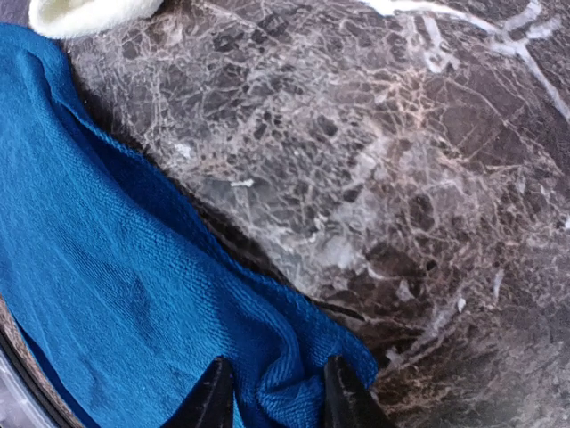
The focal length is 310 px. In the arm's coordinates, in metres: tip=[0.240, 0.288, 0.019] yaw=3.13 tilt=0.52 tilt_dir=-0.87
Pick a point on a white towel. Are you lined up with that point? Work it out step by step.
White towel: pixel (54, 18)
Spot straight below the gripper: (277, 369)
Gap right in the picture ≈ -0.082 m
Gap up in the picture ≈ 0.132 m
Picture right, in the arm's axes = (cos(yaw), sin(yaw)) = (cos(3.13), sin(3.13)) = (-1.000, 0.012)
Picture up, in the arm's axes = (-sin(yaw), cos(yaw)) = (-0.012, -1.000)
Move = gap right × picture right + gap up × picture up = -0.082 × (-1.000, 0.012) + 0.132 × (-0.012, -1.000) = (0.080, -0.133) m
New position = tip + move = (0.240, 0.288) + (0.080, -0.133) = (0.320, 0.155) m
Distance to move = √(0.080² + (-0.133)²) = 0.155 m
Lined up (within 0.02 m)? 0.155 ≥ 0.02, so no
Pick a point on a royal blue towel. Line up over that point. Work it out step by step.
Royal blue towel: pixel (126, 298)
Spot straight below the gripper: (277, 369)
Gap right in the picture ≈ -0.078 m
Gap up in the picture ≈ 0.011 m
Picture right, in the arm's axes = (cos(yaw), sin(yaw)) = (cos(3.13), sin(3.13)) = (-1.000, 0.012)
Picture up, in the arm's axes = (-sin(yaw), cos(yaw)) = (-0.012, -1.000)
Move = gap right × picture right + gap up × picture up = -0.078 × (-1.000, 0.012) + 0.011 × (-0.012, -1.000) = (0.078, -0.012) m
New position = tip + move = (0.240, 0.288) + (0.078, -0.012) = (0.318, 0.276) m
Distance to move = √(0.078² + (-0.012)²) = 0.079 m
Lined up to begin with (within 0.02 m)? 0.079 ≥ 0.02, so no
